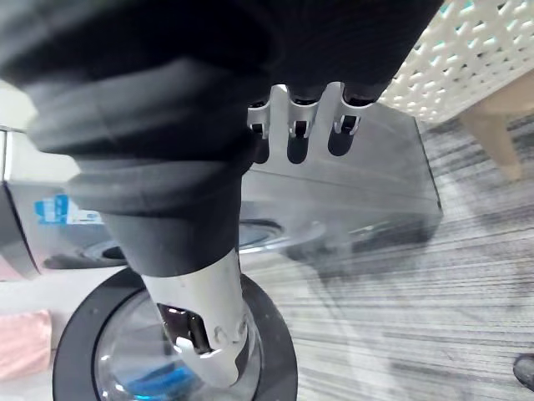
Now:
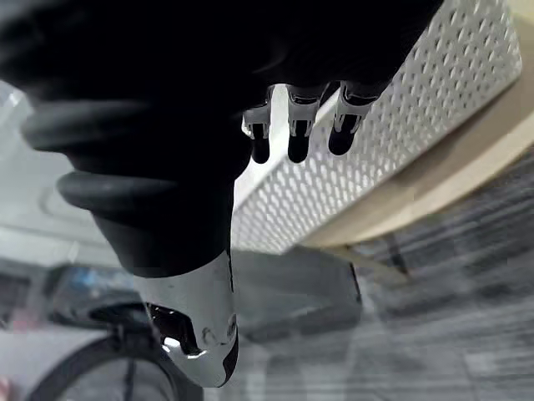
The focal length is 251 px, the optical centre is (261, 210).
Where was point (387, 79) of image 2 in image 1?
on the gripper
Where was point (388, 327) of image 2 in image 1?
[482, 236]
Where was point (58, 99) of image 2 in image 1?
on the gripper
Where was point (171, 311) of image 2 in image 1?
on the gripper
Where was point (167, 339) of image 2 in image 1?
on the gripper
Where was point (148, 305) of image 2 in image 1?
on the gripper
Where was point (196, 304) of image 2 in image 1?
on the gripper
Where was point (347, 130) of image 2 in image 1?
on the gripper
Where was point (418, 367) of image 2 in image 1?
[525, 278]
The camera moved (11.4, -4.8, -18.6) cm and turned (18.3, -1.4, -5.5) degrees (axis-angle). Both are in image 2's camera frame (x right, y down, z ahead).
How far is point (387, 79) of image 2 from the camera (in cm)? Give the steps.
Same point in image 1: it moves with the camera, so can't triangulate
Estimated depth: about 8.0 cm
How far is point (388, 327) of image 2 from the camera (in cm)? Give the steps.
Same point in image 1: (482, 236)
Lens distortion: small
Without the rotation = (482, 236) rotated by (-18.3, 1.4, 5.5) degrees = (510, 350)
Shift in x = 510 - 388 = 122 px
Pixels from centre = 510 - 261 = 249 px
Depth = (focal length * move right - pixels from centre * move ahead) / shift = (251 * 11.4 - 249 * (-18.6)) / 122 = (2861.4 - (-4631.4)) / 122 = 7492.8 / 122 = 61.4 cm
